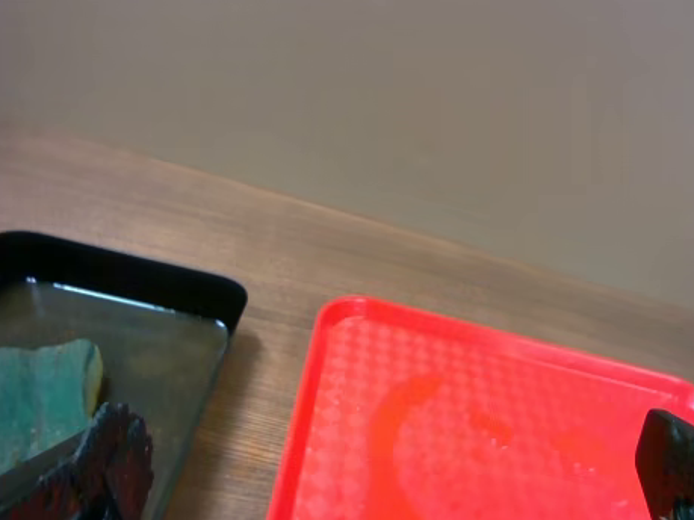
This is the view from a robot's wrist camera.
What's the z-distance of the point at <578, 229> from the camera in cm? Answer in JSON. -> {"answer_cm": 60.5}
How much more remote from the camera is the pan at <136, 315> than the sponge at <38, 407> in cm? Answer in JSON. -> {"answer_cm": 10.9}
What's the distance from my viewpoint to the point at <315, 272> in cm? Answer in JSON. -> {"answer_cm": 50.1}
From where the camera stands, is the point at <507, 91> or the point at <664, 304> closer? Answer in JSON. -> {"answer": "point at <507, 91>"}
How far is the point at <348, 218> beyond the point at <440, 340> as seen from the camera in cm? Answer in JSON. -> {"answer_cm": 16.9}
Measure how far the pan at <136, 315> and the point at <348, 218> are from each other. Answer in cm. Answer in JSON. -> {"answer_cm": 29.8}
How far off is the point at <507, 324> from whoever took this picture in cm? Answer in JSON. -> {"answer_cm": 50.5}
